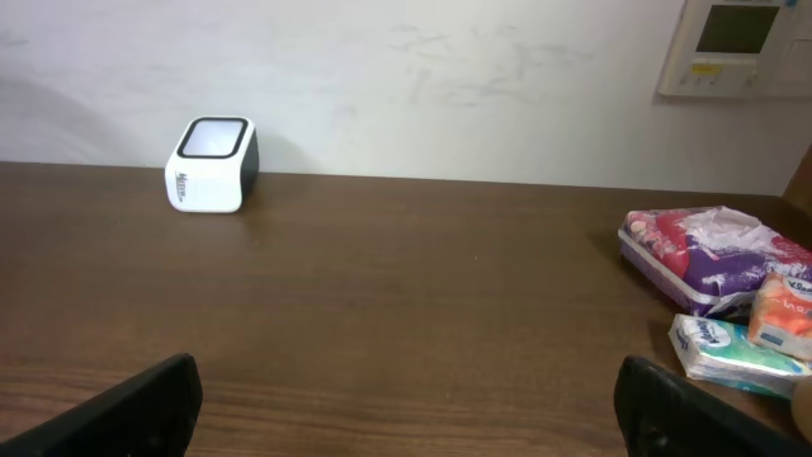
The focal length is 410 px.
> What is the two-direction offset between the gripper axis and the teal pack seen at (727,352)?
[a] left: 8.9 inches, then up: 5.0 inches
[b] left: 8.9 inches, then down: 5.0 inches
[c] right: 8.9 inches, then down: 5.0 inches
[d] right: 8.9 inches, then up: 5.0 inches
c
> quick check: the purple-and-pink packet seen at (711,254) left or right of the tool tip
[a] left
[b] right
b
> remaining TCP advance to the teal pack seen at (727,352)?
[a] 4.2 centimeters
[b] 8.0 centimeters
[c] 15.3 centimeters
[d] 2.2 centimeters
c
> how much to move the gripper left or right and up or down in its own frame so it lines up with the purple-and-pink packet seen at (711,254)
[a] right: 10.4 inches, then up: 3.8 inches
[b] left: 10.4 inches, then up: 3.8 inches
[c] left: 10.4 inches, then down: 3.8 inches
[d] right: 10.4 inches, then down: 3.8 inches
d
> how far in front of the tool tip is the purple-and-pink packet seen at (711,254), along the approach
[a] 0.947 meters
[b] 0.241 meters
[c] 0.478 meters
b
